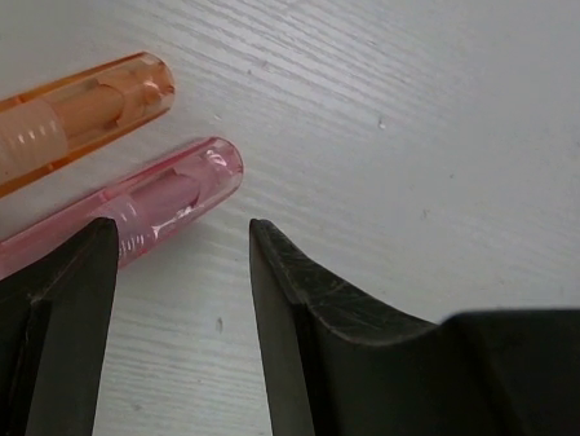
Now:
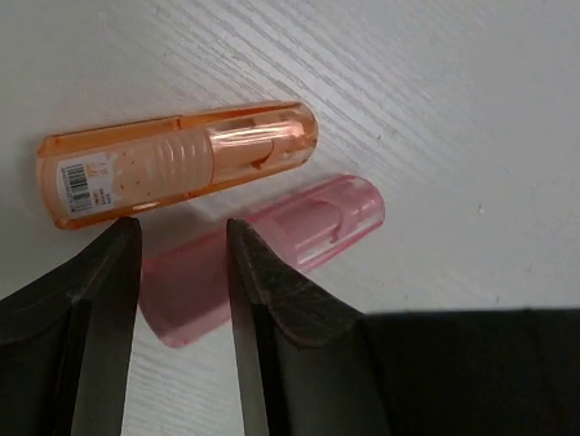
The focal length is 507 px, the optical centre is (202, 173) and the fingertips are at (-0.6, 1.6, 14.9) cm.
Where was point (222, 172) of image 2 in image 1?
[79, 137]
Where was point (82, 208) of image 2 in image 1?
out of view
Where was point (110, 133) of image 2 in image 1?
out of view
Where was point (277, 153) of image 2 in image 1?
[131, 108]
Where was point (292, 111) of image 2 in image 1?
[140, 63]
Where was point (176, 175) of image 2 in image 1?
[29, 149]
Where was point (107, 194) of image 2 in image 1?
out of view
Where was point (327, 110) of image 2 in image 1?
[186, 56]
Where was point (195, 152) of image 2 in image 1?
[42, 122]
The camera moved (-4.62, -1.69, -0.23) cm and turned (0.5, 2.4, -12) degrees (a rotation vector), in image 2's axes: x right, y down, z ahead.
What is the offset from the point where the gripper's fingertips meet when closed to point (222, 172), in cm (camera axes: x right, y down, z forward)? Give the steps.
Match in image 1: (79, 137)
Lens distortion: small
With the camera's turn undone = (79, 137) rotated by (-0.5, -2.4, 12) degrees = (66, 114)
Parallax in x = 66 - 222 = -156 px
Pixels from centre = 66 - 202 = -136 px
Depth = (focal length · move right - pixels from centre · move ahead) / parallax = (507 · (-4.62) - (-136) · (-0.23)) / (-156) = (-2342.34 - 31.28) / (-156) = -2373.62 / (-156) = 15.2 cm
Right of the camera = (x - centre x) · depth / focal length = (222 - 202) · 15.2 / 507 = 0.6 cm
Down from the camera = (y - centre y) · depth / focal length = (172 - 173) · 15.2 / 507 = 0.0 cm
Offset = (right, down, depth) - fingertips = (0.6, 0.0, 15.2) - (-0.6, 1.6, 14.9) = (1.2, -1.6, 0.3) cm
Between the fingers? maybe
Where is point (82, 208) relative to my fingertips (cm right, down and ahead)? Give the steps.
Match in image 1: out of view, so can't triangulate
Depth by eye ≈ 14.0 cm
Right of the camera = (x - centre x) · depth / focal length = (82 - 202) · 14.0 / 507 = -3.3 cm
Down from the camera = (y - centre y) · depth / focal length = (208 - 173) · 14.0 / 507 = 1.0 cm
Offset = (right, down, depth) - fingertips = (-3.3, 1.0, 14.0) - (-0.6, 1.6, 14.9) = (-2.7, -0.6, -0.9) cm
Between the fingers? maybe
